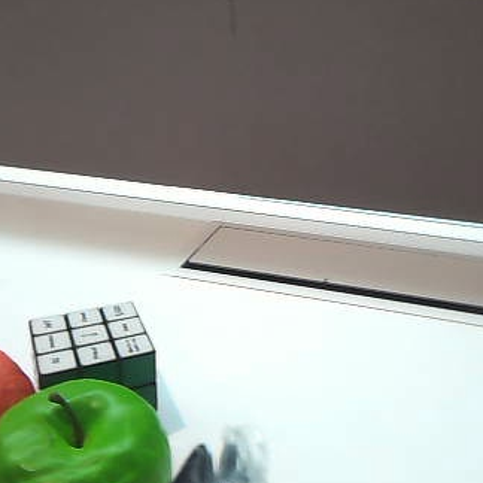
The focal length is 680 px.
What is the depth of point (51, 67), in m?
0.67
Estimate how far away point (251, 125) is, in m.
0.64
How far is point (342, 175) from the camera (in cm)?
62.8
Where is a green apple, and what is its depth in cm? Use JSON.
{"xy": [73, 477], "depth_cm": 25.4}
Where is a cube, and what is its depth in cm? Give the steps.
Pixel: (97, 343)
Opposite edges: (35, 354), (154, 354)
Span in pixels = 154 - 35 = 119 px
True span: about 5.9 cm
Distance from the camera = focal length * true span / span in pixels = 680 * 5.9 / 119 = 33.7 cm
